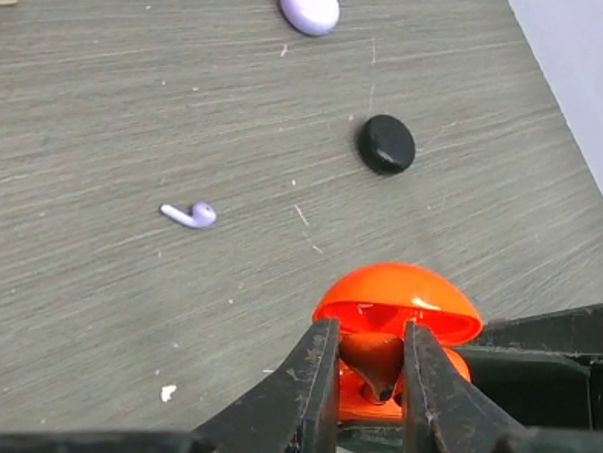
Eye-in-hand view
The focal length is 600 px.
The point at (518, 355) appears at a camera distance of 0.176 meters.
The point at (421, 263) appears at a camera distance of 0.466 meters.
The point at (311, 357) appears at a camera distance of 0.116 meters.
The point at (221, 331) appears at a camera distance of 0.371 meters.
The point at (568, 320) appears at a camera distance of 0.180 meters.
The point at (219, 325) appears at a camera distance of 0.372 meters.
